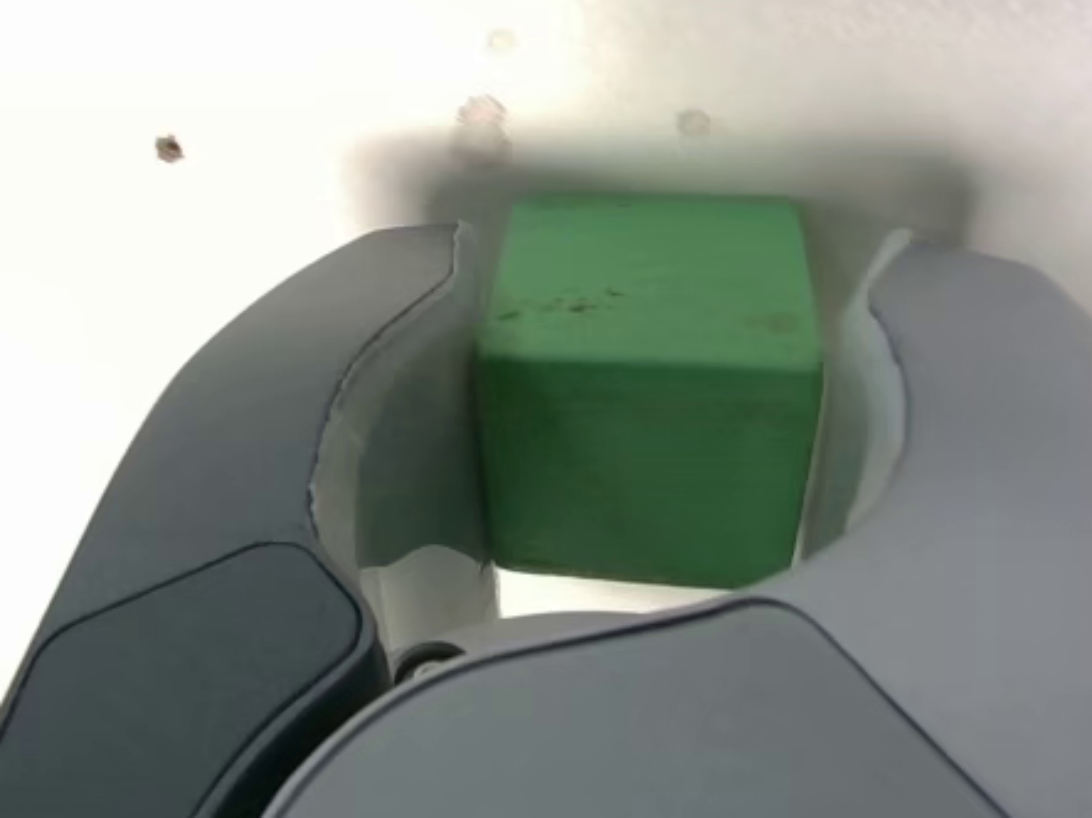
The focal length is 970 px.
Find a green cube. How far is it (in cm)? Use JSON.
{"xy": [651, 360], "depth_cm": 11.1}
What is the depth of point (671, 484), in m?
0.12
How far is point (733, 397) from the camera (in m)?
0.11
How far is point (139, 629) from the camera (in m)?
0.07
